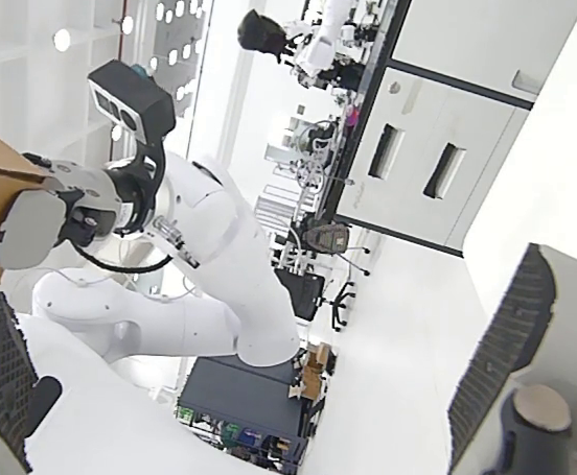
the surface at x=191, y=88/the surface at x=428, y=365 closer to camera: surface at x=428, y=365
farther item, the surface at x=59, y=86 vs the surface at x=436, y=362: surface at x=59, y=86
distance camera to the surface at x=66, y=138 (feet): 18.3
range the surface at x=428, y=365 to the surface at x=436, y=362 (feet): 0.3
the surface at x=444, y=12 camera depth (feet): 3.2
distance from camera to the surface at x=423, y=343 (feet): 9.8
the surface at x=66, y=138 distance from the surface at x=423, y=343 (feet): 14.9
